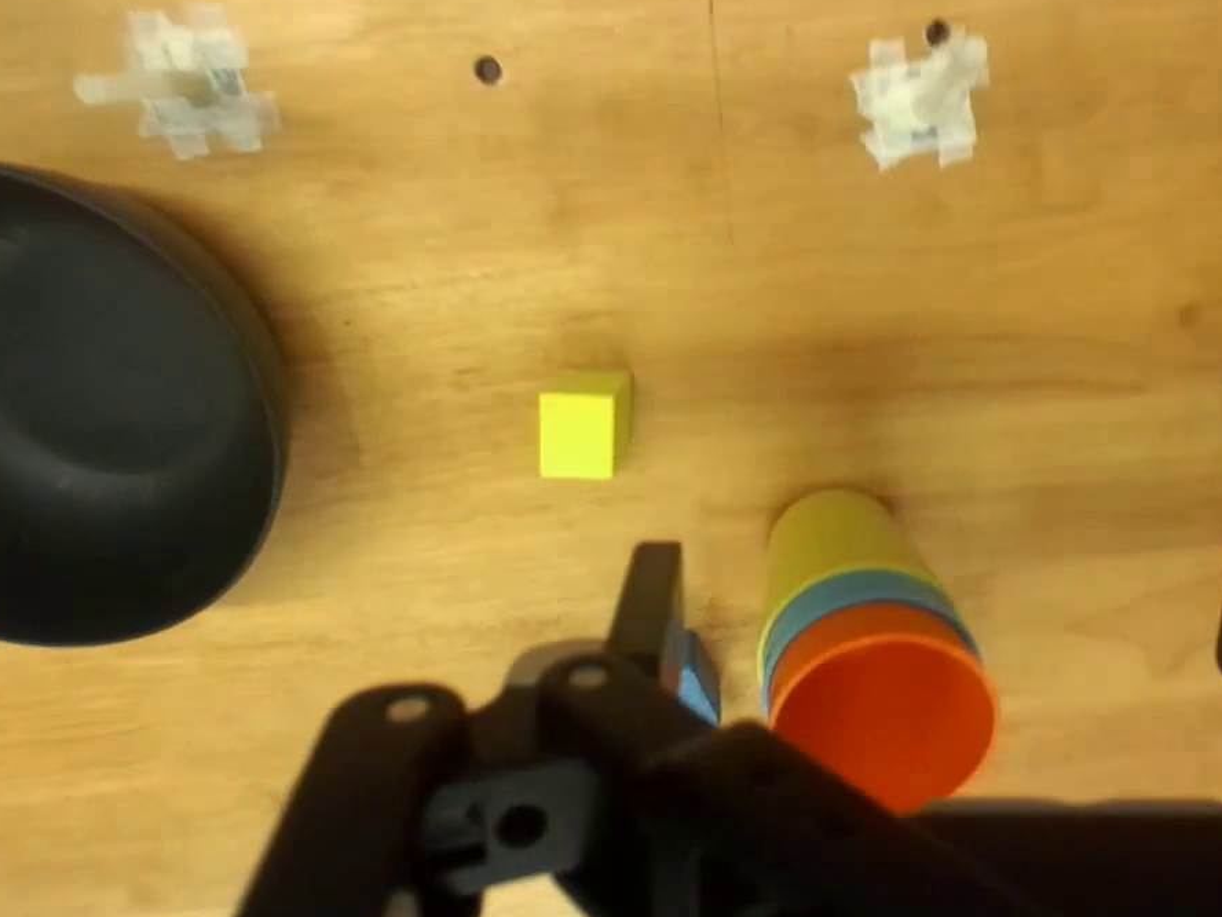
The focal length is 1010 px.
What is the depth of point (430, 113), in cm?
35.9
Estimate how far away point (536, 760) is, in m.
0.112
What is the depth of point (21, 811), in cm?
47.6
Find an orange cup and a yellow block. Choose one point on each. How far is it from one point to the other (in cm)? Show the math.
Orange cup: pixel (886, 707), depth ≈ 35.7 cm
Yellow block: pixel (586, 404), depth ≈ 37.7 cm
Gap in the image plane ≈ 15.4 cm
Depth gap = 37.7 - 35.7 = 2.0 cm
Distance = √(gap in the image plane² + depth gap²) = √(15.4² + 2.0²) = 15.5 cm
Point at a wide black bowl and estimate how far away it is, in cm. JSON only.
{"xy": [79, 373], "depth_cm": 38.7}
